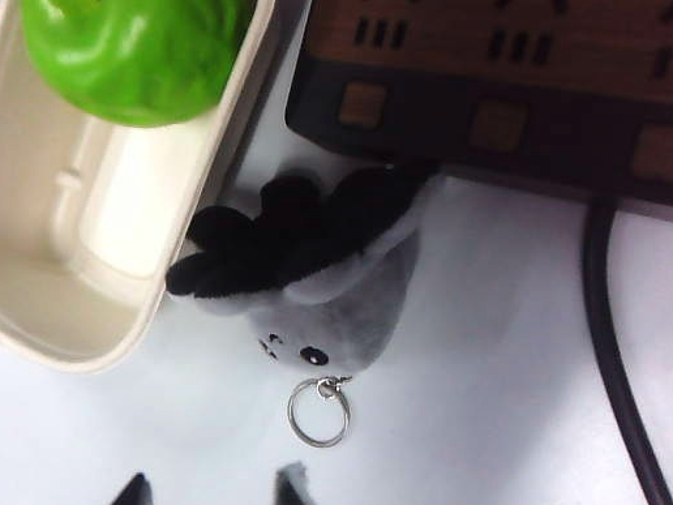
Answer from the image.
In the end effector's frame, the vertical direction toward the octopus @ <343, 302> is down.
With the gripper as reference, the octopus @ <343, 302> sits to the right.
